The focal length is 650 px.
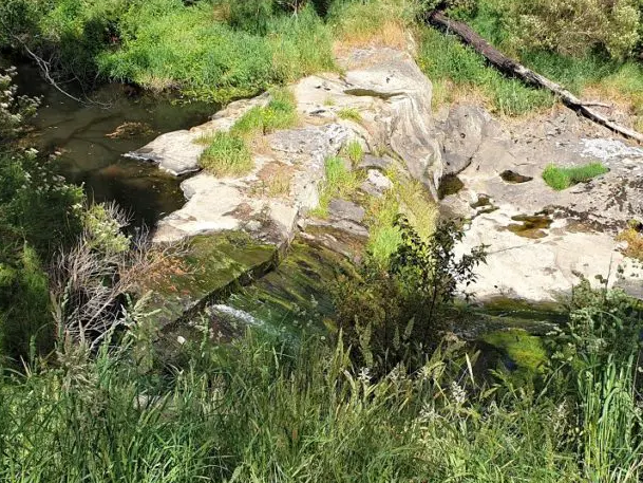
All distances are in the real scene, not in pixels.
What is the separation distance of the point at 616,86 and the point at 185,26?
10245mm

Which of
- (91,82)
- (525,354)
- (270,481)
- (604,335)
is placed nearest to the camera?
(270,481)

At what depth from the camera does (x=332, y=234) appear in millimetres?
7892

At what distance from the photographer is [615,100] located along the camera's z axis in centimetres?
1493

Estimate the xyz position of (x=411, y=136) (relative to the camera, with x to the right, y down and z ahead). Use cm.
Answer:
(163, -190, 1187)

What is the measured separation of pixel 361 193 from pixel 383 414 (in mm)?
6238

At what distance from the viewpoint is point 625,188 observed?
11.2 metres

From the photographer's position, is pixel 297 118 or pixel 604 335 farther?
pixel 297 118

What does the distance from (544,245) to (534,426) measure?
24.5 feet

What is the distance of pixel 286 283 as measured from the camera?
22.1 ft

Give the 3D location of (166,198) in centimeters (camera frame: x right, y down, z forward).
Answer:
(-209, -58, 867)

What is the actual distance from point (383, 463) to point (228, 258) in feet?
14.4

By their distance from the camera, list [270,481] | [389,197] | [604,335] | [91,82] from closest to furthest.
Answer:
1. [270,481]
2. [604,335]
3. [389,197]
4. [91,82]

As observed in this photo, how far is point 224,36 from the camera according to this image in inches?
600

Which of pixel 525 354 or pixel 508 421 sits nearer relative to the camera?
pixel 508 421

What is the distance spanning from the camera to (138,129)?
37.5ft

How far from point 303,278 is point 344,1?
38.7ft

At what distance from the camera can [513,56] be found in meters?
15.5

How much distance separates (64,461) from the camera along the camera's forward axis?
7.37ft

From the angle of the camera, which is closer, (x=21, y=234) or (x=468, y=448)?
(x=468, y=448)

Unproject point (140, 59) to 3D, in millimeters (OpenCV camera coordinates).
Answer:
(-4038, -4053, 14473)

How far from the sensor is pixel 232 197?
320 inches

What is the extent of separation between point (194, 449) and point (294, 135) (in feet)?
26.2
